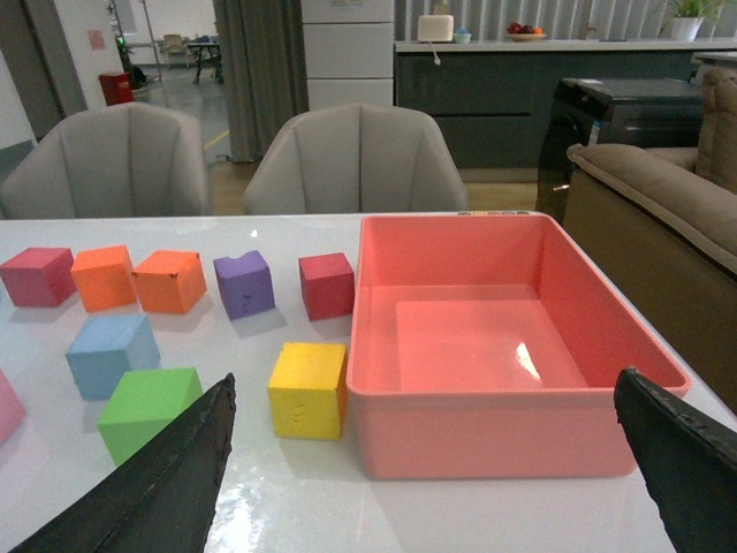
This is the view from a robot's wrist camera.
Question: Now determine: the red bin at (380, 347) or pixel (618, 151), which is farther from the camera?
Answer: pixel (618, 151)

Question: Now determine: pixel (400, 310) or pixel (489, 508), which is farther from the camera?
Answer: pixel (400, 310)

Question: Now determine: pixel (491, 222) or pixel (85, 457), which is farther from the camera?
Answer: pixel (491, 222)

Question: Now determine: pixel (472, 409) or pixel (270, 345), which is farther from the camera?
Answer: pixel (270, 345)

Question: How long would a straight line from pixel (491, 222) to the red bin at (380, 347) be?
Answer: 224 millimeters

